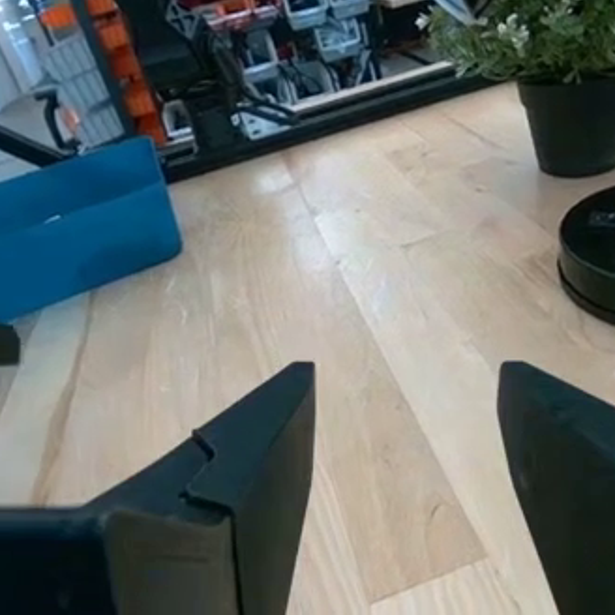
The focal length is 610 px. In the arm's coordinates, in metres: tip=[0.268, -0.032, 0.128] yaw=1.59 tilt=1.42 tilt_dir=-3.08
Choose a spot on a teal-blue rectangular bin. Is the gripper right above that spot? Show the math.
Teal-blue rectangular bin: pixel (49, 233)
Where the gripper would land: below the image
Gap right in the image ≈ -0.261 m
Gap up in the image ≈ 0.330 m
Image right, in the arm's axes = (cos(yaw), sin(yaw)) = (cos(1.59), sin(1.59)) = (-0.019, 1.000)
Image up, in the arm's axes = (-sin(yaw), cos(yaw)) = (-1.000, -0.019)
Move = gap right · image right + gap up · image up = -0.261 · (-0.019, 1.000) + 0.330 · (-1.000, -0.019) = (-0.325, -0.267) m
Target = tip + move = (0.268, -0.032) + (-0.325, -0.267) = (-0.057, -0.299) m
Length of the move = √((-0.325)² + (-0.267)²) = 0.421 m
Lined up (within 0.02 m)? 0.421 ≥ 0.02, so no
